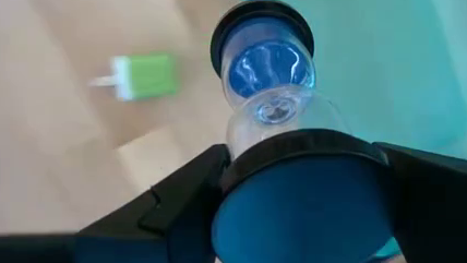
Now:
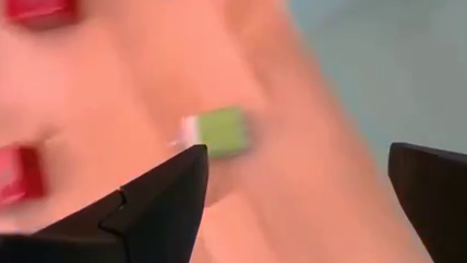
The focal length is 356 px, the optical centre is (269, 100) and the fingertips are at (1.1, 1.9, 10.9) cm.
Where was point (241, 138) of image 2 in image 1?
[174, 84]
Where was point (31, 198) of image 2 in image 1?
out of view
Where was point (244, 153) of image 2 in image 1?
[171, 93]
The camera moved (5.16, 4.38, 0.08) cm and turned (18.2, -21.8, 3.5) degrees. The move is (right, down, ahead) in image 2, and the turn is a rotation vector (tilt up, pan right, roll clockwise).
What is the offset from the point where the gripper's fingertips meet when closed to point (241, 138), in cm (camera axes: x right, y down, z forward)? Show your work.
Match in image 1: (174, 84)
Lens distortion: small
Corrected for the turn = (174, 84) rotated by (-18.2, 21.8, -3.5) degrees = (315, 202)
Shift in x = 315 - 241 = 74 px
Pixels from centre = 315 - 269 = 46 px
Depth = (focal length × move right - pixels from centre × move ahead) / shift = (356 × 5.16 - 46 × 0.08) / 74 = (1836.96 - 3.68) / 74 = 1833.28 / 74 = 24.8 cm
Right of the camera = (x - centre x) × depth / focal length = (241 - 269) × 24.8 / 356 = -2.0 cm
Down from the camera = (y - centre y) × depth / focal length = (138 - 100) × 24.8 / 356 = 2.6 cm
Offset = (right, down, depth) - fingertips = (-2.0, 2.6, 24.8) - (1.1, 1.9, 10.9) = (-3.1, 0.7, 13.9) cm
Would closing now pinch that exact spot? no
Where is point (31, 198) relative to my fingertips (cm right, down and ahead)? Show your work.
Match in image 1: out of view, so can't triangulate
Depth by eye ≈ 27.4 cm
Right of the camera ≈ -18.6 cm
Down from the camera ≈ 7.6 cm
Offset = (right, down, depth) - fingertips = (-18.6, 7.6, 27.4) - (1.1, 1.9, 10.9) = (-19.7, 5.7, 16.5) cm
Would closing now pinch that exact spot? no
